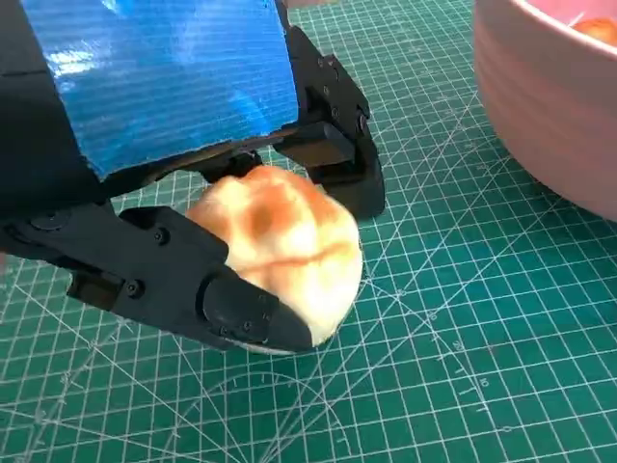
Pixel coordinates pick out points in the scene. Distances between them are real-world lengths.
> Please determine how far apart pixel 332,383 and pixel 383,291 are. Roughly is fine.
45 mm.
> Estimate the distance that separates pixel 558,31 and pixel 533,324. Roughly is fine.
107 mm.
> Which is the closer of the two, pixel 533,324 or pixel 486,165?
Pixel 533,324.
> What's the depth to pixel 530,414? Roughly is fine.
133 mm.
